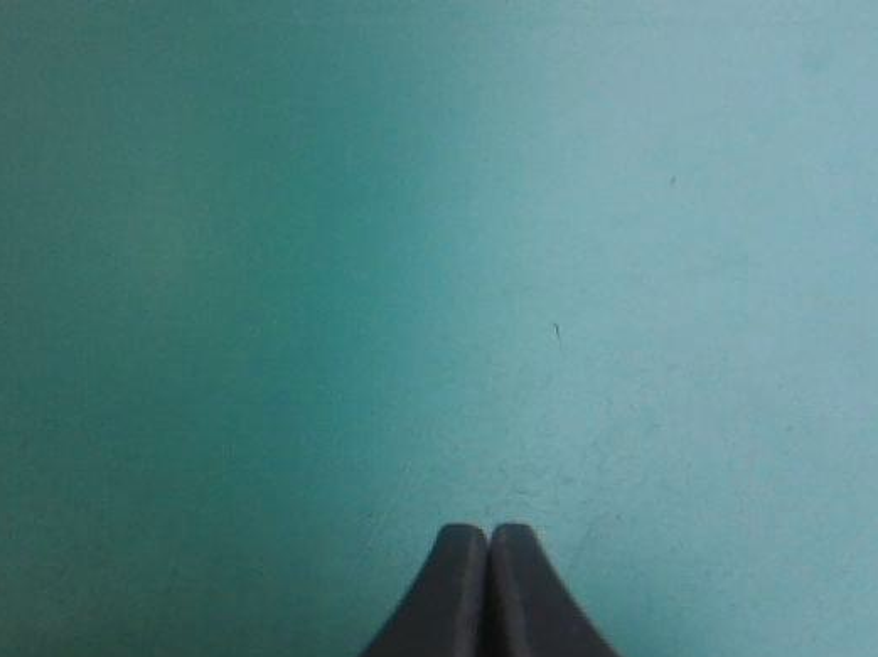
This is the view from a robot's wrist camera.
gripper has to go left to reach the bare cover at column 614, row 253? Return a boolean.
False

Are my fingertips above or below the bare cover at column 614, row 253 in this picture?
In the picture, the fingertips are below the bare cover at column 614, row 253.

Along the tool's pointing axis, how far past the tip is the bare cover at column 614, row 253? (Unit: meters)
Ignoring sideways offset, the bare cover at column 614, row 253 is ahead of the fingertips along the gripper's pointing direction by 0.271m.

